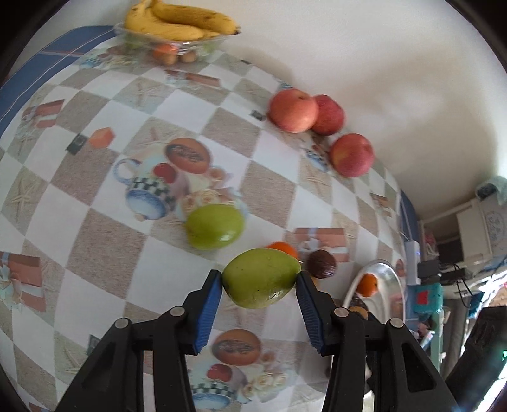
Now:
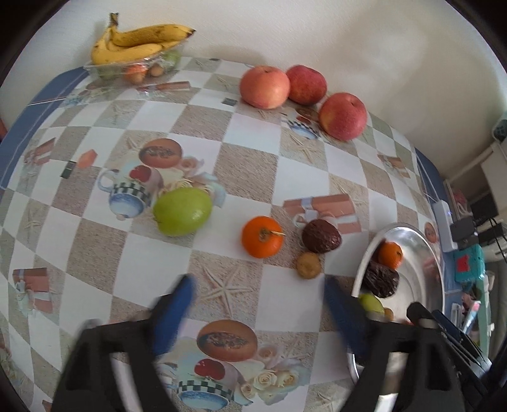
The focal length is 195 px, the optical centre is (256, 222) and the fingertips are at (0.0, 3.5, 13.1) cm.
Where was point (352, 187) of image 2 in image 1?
[348, 222]
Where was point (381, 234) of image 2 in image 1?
[366, 267]
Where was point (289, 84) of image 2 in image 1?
[317, 115]
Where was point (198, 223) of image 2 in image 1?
[231, 242]
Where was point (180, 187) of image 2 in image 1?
[208, 199]
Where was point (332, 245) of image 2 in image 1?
[330, 273]
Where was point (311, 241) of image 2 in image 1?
[315, 269]
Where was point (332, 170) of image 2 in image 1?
[335, 204]
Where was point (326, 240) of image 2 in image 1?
[328, 269]
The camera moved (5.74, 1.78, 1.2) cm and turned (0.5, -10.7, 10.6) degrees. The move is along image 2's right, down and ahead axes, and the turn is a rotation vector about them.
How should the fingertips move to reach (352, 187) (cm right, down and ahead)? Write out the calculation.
Match in image 1: (348, 222)
Lens distortion: large, but it has little effect on this depth
With the camera's turn undone = (348, 222) rotated by (-0.5, 10.7, -10.6) degrees = (396, 201)
Shift in x = 396 − 352 = 44 px
Pixels from centre = 396 − 256 = 140 px
Depth = (focal length × move right − pixels from centre × move ahead) ÷ shift = (195 × 5.74 − 140 × 1.2) ÷ 44 = (1119.3 − 168) ÷ 44 = 951.3 ÷ 44 = 21.6 cm
Right of the camera ≈ 11.8 cm
Down from the camera ≈ -4.4 cm
Offset = (right, down, depth) − fingertips = (11.8, -4.4, 21.6) − (0.0, 3.5, 13.1) = (11.8, -7.9, 8.5) cm
Would closing now pinch that exact spot? no
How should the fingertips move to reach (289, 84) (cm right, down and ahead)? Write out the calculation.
Match in image 1: (317, 115)
Lens distortion: large, but it has little effect on this depth
With the camera's turn undone = (317, 115) rotated by (-0.5, 10.7, -10.6) degrees = (336, 96)
Shift in x = 336 − 289 = 47 px
Pixels from centre = 336 − 256 = 80 px
Depth = (focal length × move right − pixels from centre × move ahead) ÷ shift = (195 × 5.74 − 80 × 1.2) ÷ 47 = (1119.3 − 96) ÷ 47 = 1023.3 ÷ 47 = 21.8 cm
Right of the camera ≈ 4.6 cm
Down from the camera ≈ -19.2 cm
Offset = (right, down, depth) − fingertips = (4.6, -19.2, 21.8) − (0.0, 3.5, 13.1) = (4.6, -22.7, 8.7) cm
Would closing now pinch that exact spot? no
